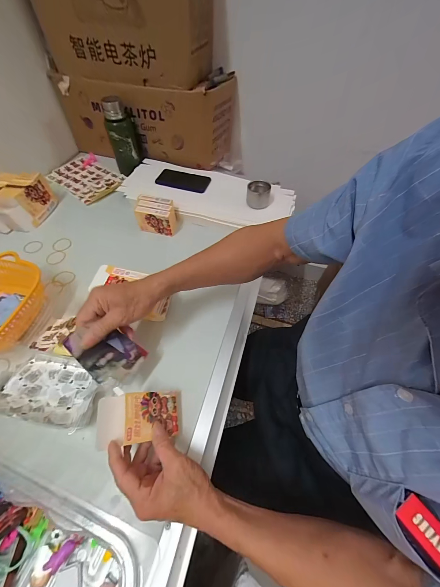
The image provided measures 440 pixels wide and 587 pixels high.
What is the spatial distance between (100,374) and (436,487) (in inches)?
15.38

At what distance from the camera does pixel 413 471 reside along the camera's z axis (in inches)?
7.83

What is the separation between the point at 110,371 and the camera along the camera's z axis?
0.379 m

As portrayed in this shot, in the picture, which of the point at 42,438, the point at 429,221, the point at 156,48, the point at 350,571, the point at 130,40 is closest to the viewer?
the point at 429,221

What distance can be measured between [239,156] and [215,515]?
3.692 feet

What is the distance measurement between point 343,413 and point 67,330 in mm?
484

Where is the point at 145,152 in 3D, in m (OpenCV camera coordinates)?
(-0.266, -0.501, 0.876)

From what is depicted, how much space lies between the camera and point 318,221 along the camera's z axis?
323 millimetres

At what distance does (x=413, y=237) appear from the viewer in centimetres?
23.1

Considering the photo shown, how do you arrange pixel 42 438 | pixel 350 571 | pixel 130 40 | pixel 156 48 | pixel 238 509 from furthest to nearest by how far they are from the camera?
pixel 156 48 > pixel 130 40 > pixel 42 438 > pixel 238 509 > pixel 350 571

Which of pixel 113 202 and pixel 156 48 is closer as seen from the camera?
pixel 113 202

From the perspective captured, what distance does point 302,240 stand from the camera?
1.153ft

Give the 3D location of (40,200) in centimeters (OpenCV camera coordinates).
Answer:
(-50.7, -26.4, 69.5)

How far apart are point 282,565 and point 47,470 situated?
1.093 ft

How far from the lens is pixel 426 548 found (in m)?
0.185

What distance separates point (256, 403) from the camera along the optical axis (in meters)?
0.527

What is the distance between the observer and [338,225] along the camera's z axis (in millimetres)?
293

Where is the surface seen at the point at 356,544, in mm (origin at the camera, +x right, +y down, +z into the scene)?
(153, 281, 275)

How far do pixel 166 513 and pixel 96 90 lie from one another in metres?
1.097

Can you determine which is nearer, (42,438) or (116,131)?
(42,438)

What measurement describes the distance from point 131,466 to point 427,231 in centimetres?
43.8

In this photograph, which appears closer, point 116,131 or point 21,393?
point 21,393

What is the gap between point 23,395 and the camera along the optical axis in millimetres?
409
